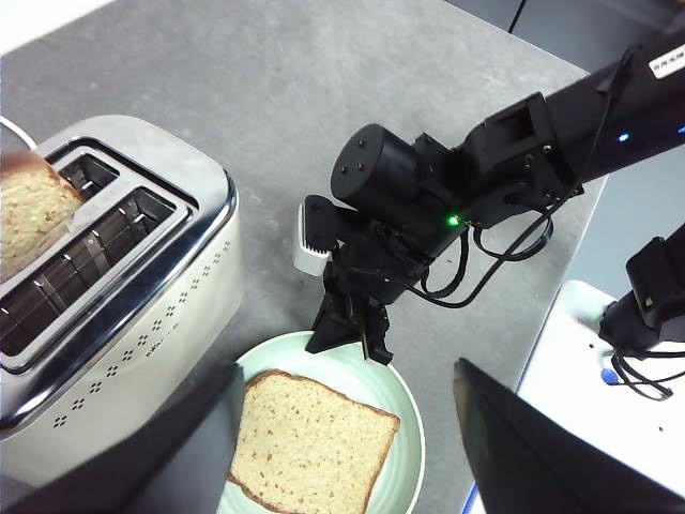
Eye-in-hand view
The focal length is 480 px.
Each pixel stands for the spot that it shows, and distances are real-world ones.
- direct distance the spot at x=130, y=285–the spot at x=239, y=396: 23.2 cm.
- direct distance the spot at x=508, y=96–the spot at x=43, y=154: 68.4 cm.
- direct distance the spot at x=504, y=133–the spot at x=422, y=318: 27.8 cm.
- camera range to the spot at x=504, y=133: 31.5 cm.
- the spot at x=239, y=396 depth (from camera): 11.8 cm.
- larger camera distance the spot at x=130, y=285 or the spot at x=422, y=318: The spot at x=422, y=318.
